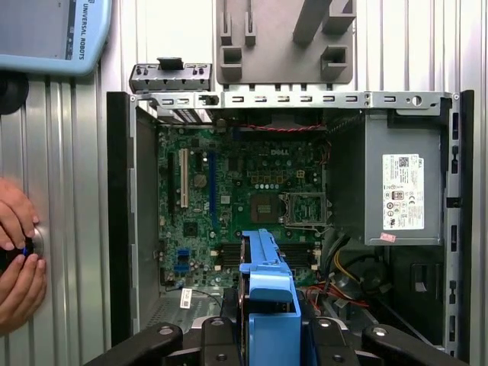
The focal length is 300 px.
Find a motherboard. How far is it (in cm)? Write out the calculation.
Location: (227, 182)
Endpoints: (159, 207), (326, 205)
Size in pixels = sqrt((326 - 159)**2 + (207 - 205)**2) = 167 px
Real size ~ 24.4 cm
Distance = focal length * real size / size in pixels = 300 * 24.4 / 167 = 43.8 cm
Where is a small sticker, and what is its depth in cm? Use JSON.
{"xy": [185, 301], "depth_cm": 39.4}
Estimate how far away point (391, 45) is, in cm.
46.2
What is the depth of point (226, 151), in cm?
44.8
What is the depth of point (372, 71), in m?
0.463
